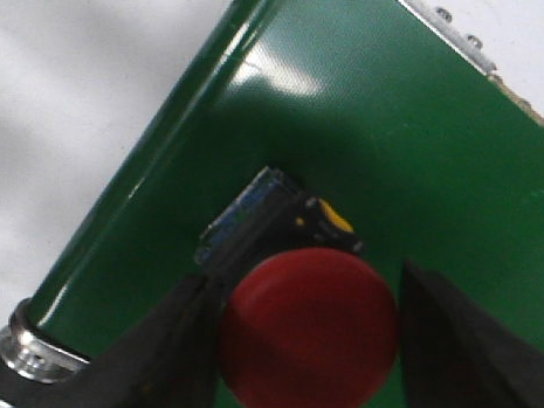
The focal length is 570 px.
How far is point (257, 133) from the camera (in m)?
0.177
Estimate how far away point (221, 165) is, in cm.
17.8
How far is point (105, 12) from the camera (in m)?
0.223
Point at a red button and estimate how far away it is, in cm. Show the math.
Pixel: (308, 347)
Edge pixels: (220, 337), (397, 337)
Size in the image = 397 - 220 = 177 px
True size ≈ 3.7 cm
Distance from the camera = focal length × true size / size in the image = 570 × 3.7 / 177 = 11.9 cm
